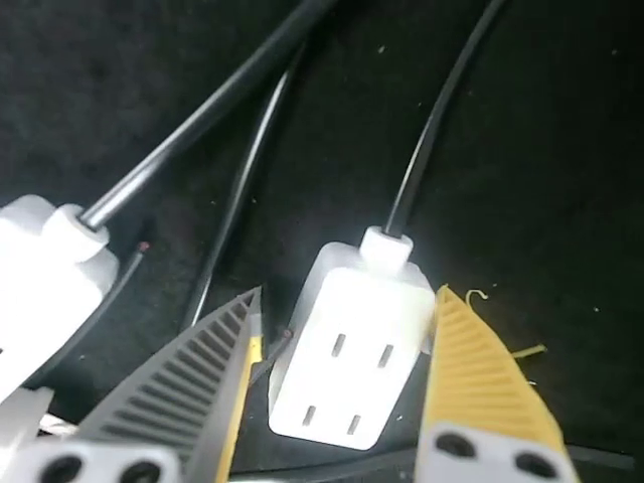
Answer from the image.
am i right that the point at (530, 294) is further from camera than the point at (549, 25) -> yes
Determine whether the point at (115, 263) is located at a distance greater than 15 cm from the camera. -> no
Compute the norm of the vector from the point at (530, 294) to the point at (628, 117). Report lengths in centimeters. Answer in a sentence. -> In the real scene, the point at (530, 294) and the point at (628, 117) are separated by 4.9 cm, point to point.
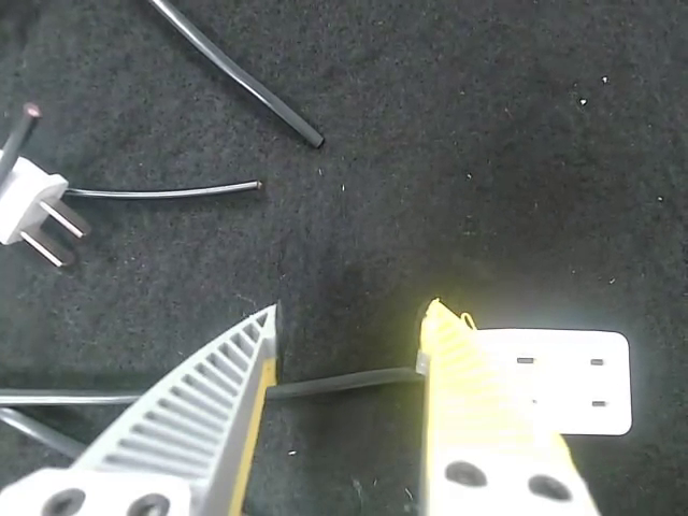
am i right that the point at (450, 453) is further from camera than the point at (282, 71) -> no
Determine whether the point at (248, 183) is located at a distance greater than 40 cm from the camera. -> no
Compute the norm of the vector from the point at (41, 209) to the point at (450, 453). Report lengths in centimeters. Answer in a sentence. -> In the real scene, the point at (41, 209) and the point at (450, 453) are separated by 12.9 cm, point to point.
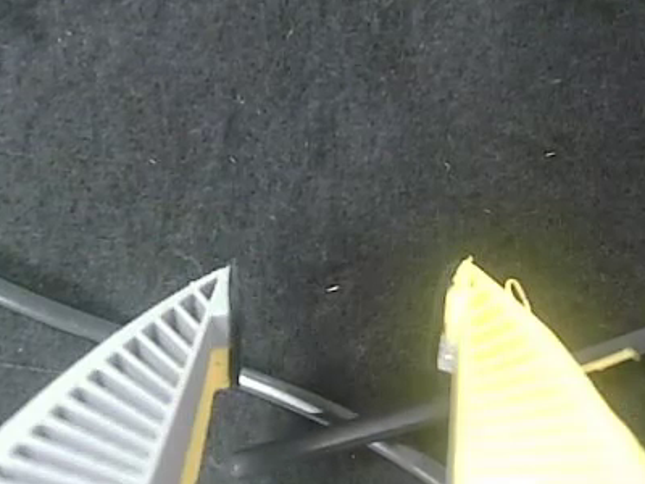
am i right that the point at (553, 363) is further from camera than the point at (105, 68) -> no
Determine whether the point at (278, 63) is located at a distance greater than 8.9 cm from the camera. -> yes
Compute the norm of the vector from the point at (229, 79) to the point at (278, 63). Report lengths in centimeters. Answer in a sentence. -> In the real scene, the point at (229, 79) and the point at (278, 63) are separated by 1.1 cm, point to point.
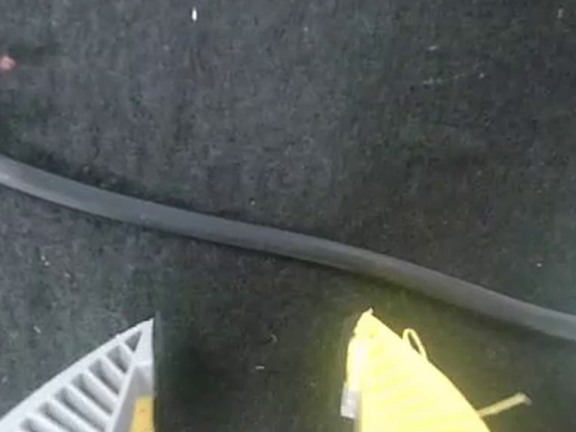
Determine whether the point at (406, 228) is located at a distance greater than 30 cm from the camera. -> no
Compute the norm of the vector from the point at (543, 165) to the point at (406, 228). Report lengths in centimeters. Answer in a sentence. -> In the real scene, the point at (543, 165) and the point at (406, 228) are separated by 2.9 cm, point to point.
